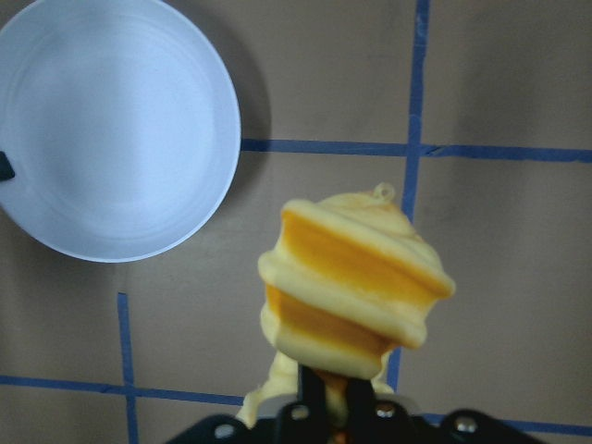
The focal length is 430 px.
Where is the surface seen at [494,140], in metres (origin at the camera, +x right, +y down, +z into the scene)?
(0.150, -0.062, 0.328)

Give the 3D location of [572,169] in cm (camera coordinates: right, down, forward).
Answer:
(20.9, -4.0, 32.7)

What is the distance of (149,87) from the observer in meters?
0.343

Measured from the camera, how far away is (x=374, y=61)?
1.059 ft

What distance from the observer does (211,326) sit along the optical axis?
0.388 m

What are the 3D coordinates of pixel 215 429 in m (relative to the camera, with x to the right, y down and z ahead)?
(-0.020, 0.050, 0.104)

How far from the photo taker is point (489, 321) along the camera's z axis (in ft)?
1.186

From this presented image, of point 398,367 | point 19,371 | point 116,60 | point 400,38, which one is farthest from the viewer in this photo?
point 19,371

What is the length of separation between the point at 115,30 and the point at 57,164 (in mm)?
120

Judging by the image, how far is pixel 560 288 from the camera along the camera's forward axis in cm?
34.9

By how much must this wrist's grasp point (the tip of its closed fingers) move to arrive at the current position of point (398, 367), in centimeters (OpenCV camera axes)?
(7.7, 7.1, 21.9)

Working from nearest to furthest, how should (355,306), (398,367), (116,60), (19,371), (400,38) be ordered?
(355,306) < (400,38) < (116,60) < (398,367) < (19,371)

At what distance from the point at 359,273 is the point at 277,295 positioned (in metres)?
0.027

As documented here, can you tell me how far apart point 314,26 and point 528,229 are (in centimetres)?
22.9

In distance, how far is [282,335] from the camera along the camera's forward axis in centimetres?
13.6

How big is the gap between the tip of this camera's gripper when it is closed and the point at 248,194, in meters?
0.219

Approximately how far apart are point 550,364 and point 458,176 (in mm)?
184

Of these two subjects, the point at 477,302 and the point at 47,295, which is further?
the point at 47,295

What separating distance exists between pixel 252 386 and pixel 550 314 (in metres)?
0.266

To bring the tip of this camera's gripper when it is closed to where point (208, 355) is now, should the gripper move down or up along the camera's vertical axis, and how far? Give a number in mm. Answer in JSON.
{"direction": "down", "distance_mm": 65}

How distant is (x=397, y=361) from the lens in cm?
37.8

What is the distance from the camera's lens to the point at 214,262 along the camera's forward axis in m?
0.374

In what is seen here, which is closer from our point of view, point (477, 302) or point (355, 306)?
point (355, 306)

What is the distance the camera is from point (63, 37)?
0.330m

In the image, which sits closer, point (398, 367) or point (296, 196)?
point (296, 196)

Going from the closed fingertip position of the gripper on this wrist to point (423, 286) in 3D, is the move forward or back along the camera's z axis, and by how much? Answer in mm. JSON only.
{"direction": "back", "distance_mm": 20}

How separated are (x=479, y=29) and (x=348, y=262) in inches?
10.18
